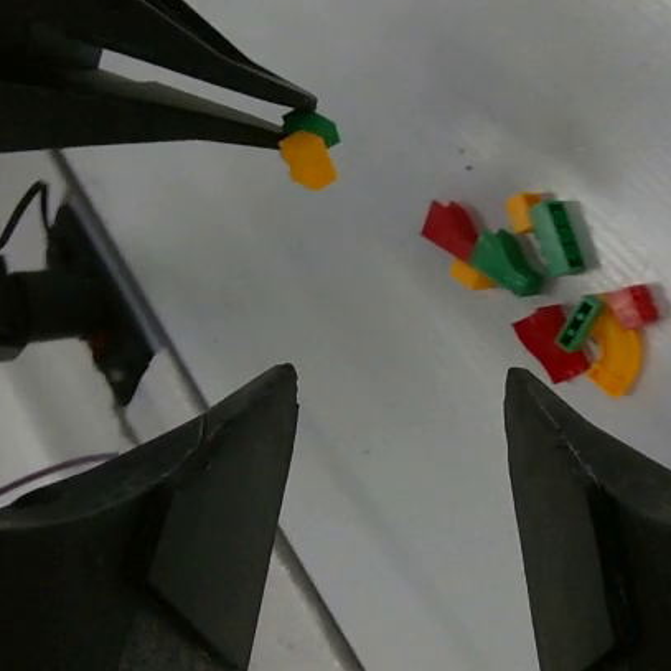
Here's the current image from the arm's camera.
Estimate the small yellow brick @ <304, 150>'s real width, not how big it looks in the image. Give it in cm.
1.4
Tell me how long the small yellow brick @ <304, 150> is, end to end. Give it in cm.
2.1
